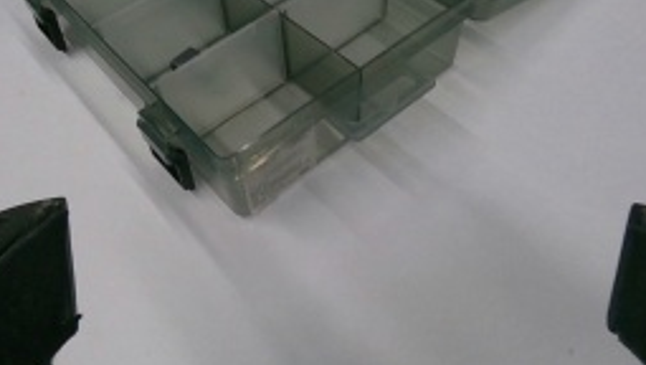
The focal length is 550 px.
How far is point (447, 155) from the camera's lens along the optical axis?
0.766ft

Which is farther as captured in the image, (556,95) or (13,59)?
(13,59)

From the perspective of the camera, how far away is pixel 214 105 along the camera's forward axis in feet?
0.769

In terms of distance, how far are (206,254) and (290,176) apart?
0.147 ft

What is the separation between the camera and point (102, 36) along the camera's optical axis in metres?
0.229

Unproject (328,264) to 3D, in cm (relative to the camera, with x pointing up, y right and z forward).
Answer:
(-3.1, 0.2, 20.7)

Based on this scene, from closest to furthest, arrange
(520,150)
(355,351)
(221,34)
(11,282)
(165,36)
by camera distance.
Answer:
(11,282) < (355,351) < (520,150) < (165,36) < (221,34)

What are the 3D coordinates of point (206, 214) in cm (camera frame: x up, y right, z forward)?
(-1.3, -4.8, 22.1)

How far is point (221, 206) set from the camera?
224 millimetres

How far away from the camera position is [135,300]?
0.201 m

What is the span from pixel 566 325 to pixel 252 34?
15.8 centimetres

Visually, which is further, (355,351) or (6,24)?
(6,24)

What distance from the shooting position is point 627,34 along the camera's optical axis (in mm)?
269

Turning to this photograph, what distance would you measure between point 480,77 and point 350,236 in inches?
4.04

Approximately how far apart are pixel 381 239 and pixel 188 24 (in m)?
0.137

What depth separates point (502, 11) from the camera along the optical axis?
280 mm

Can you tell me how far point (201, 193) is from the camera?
0.227 metres

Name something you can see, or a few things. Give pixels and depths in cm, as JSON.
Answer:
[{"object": "box", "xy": [257, 11], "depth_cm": 24.1}]
